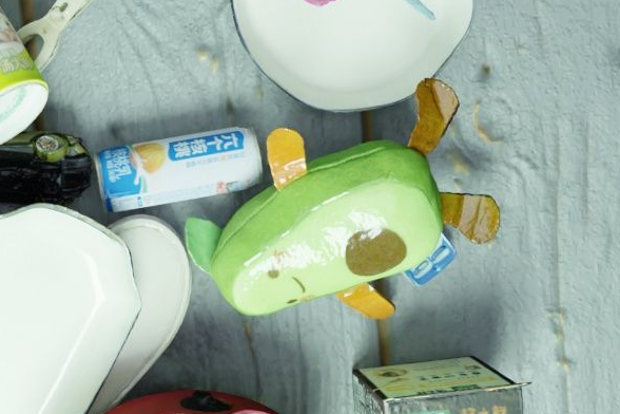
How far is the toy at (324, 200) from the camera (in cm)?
77.5
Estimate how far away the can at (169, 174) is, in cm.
80.6
